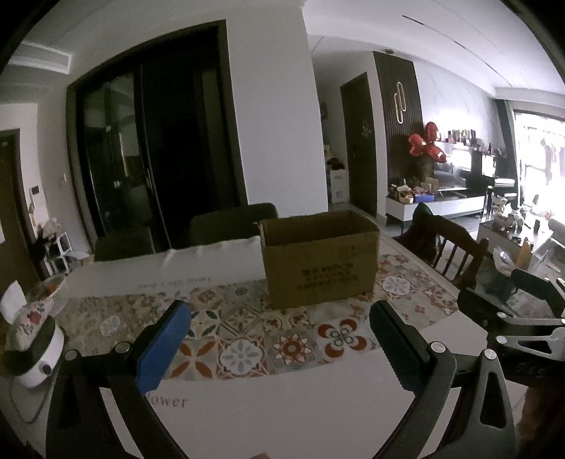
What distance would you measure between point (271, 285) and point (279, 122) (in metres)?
1.291

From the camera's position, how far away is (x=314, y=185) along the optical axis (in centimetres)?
155.8

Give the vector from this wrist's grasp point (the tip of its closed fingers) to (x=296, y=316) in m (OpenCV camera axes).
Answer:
(0.033, 0.118, 0.286)

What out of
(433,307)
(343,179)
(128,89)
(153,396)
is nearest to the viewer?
(153,396)

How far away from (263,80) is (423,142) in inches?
83.42

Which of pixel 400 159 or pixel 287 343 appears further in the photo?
pixel 400 159

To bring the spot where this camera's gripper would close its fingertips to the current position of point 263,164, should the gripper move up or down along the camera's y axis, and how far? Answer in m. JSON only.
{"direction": "up", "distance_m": 0.559}

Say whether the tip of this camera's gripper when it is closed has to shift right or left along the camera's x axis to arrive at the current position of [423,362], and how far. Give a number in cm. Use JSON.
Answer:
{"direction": "right", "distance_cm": 5.3}

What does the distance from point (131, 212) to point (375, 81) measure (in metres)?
3.021

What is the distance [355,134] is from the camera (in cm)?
295.9

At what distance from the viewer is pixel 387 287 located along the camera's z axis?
0.451m

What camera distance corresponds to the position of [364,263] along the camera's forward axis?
40.7cm

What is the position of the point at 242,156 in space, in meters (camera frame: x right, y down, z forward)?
(-0.257, -0.573, 1.394)

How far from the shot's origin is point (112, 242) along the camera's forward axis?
0.789 metres

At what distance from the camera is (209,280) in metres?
0.578

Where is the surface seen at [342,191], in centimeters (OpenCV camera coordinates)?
(109.1, -85.2, 361.3)

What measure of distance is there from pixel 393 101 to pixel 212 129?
2156 millimetres

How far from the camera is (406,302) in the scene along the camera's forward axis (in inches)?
15.52

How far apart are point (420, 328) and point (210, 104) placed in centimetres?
175.0

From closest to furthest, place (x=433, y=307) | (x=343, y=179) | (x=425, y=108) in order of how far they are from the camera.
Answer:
(x=433, y=307) < (x=425, y=108) < (x=343, y=179)

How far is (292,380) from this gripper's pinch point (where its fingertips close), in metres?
0.236

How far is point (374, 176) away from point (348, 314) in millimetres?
2791

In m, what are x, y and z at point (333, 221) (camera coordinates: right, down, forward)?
(0.131, -0.045, 0.517)

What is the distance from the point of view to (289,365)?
0.309 m

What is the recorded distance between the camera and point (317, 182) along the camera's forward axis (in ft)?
5.090

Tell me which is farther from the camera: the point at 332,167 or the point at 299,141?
the point at 332,167

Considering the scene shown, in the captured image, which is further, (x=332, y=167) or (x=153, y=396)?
(x=332, y=167)
